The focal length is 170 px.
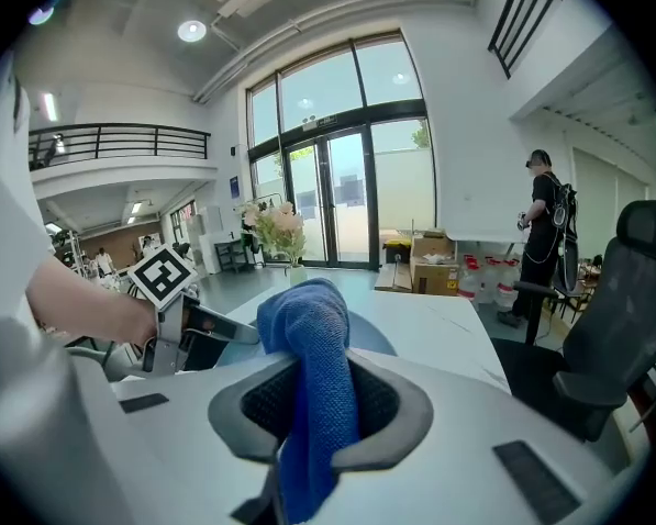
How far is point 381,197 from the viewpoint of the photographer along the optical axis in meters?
2.48

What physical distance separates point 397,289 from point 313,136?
9.382 feet

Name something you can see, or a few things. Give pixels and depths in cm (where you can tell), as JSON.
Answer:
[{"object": "cloth", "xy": [311, 339], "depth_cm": 8.3}, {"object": "plate", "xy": [370, 337]}]

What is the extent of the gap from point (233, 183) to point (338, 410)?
4220 mm

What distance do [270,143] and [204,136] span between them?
2.24 meters

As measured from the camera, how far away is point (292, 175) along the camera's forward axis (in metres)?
2.97

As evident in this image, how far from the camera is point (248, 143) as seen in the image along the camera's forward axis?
307.8 centimetres

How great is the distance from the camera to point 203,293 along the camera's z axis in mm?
2591

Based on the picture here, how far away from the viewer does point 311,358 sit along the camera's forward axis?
83 millimetres

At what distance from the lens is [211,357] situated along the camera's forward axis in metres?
0.19

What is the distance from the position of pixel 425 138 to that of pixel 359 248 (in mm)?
2063

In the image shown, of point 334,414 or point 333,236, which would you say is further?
point 333,236

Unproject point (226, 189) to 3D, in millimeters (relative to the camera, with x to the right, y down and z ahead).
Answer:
(-2353, -1724, 3352)

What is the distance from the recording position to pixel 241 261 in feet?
12.00

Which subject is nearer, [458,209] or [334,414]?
[334,414]

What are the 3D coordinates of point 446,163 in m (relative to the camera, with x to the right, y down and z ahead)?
(1.554, -1.307, 1.728)

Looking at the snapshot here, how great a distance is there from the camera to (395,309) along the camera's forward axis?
1.435 feet

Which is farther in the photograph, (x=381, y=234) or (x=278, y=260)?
(x=278, y=260)
